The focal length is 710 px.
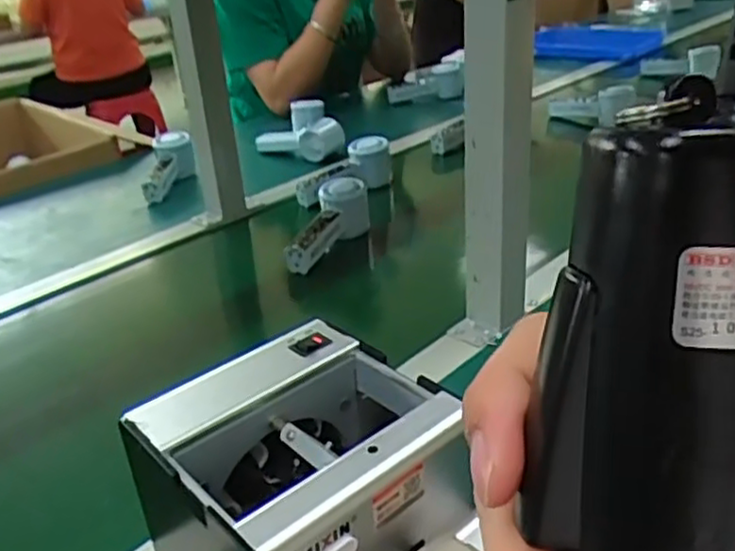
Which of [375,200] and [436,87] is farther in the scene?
[436,87]

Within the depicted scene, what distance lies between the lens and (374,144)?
100.7 centimetres

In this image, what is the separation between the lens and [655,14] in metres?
2.161

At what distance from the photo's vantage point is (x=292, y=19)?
57.64 inches

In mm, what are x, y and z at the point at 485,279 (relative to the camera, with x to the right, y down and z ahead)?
(107, 4, 645)

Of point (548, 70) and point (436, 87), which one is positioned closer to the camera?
point (436, 87)

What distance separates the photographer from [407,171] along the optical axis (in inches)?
45.98

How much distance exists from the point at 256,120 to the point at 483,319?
1.012m

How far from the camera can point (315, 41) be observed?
1404 mm

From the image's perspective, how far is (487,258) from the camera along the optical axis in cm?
64.0

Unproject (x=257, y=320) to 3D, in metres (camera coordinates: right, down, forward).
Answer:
(-0.146, 0.059, 0.944)

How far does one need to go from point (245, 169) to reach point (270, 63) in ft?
0.858

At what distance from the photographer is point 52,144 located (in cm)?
149.6

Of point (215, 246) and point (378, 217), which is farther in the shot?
point (378, 217)

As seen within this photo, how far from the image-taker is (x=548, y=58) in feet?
5.681

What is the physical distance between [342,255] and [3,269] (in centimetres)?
41.2

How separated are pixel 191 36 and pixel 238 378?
618 millimetres

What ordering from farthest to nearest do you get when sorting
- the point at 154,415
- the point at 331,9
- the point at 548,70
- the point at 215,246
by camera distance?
1. the point at 548,70
2. the point at 331,9
3. the point at 215,246
4. the point at 154,415

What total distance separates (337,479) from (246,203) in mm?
733

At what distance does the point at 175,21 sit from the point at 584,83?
0.992 m

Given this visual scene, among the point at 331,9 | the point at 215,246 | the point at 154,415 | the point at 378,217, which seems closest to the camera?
the point at 154,415

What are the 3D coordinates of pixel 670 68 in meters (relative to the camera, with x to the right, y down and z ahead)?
(0.635, -0.434, 1.494)

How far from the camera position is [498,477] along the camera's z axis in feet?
0.438
